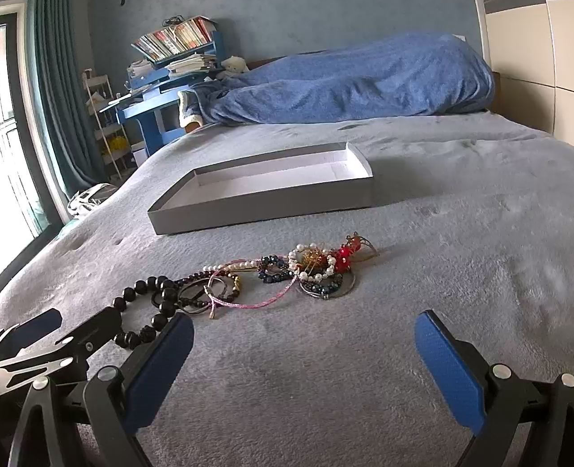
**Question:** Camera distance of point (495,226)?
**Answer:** 8.9 inches

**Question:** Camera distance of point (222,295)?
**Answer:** 8.6 inches

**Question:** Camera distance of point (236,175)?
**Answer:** 19.2 inches

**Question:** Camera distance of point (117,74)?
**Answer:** 66.6 inches

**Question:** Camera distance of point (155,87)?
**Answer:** 55.2 inches

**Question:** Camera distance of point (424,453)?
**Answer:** 3.4 inches

